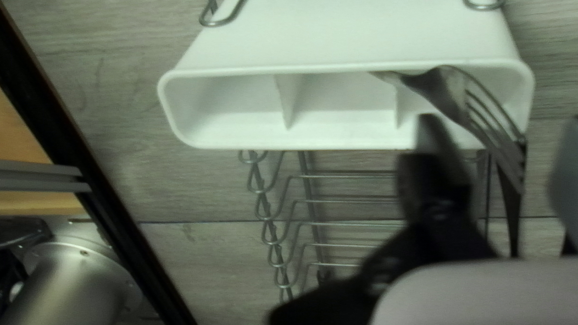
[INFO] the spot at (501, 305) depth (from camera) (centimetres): 8
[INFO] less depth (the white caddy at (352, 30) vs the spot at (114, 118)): white caddy at (352, 30)
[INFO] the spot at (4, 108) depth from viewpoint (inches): 16
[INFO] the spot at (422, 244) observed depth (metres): 0.11
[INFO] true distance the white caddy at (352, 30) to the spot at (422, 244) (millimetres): 124
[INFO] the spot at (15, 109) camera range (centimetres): 36
